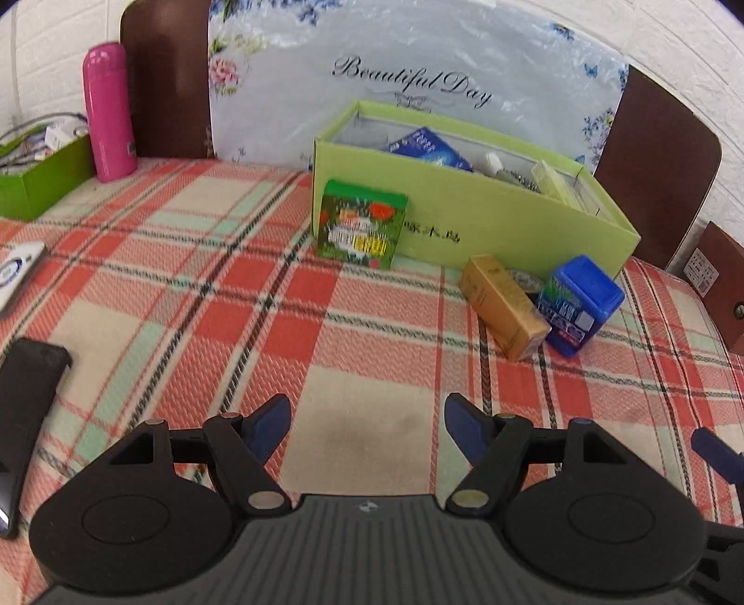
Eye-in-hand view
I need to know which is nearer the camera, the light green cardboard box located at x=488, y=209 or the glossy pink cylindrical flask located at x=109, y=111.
The light green cardboard box

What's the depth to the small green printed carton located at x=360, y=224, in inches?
9.6 inches

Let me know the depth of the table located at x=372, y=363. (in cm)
21.5 centimetres

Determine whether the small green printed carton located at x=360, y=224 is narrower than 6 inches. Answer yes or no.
Yes

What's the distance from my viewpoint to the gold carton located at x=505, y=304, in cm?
22.6 centimetres

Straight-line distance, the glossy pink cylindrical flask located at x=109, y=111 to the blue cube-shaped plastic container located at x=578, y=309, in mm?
546 millimetres

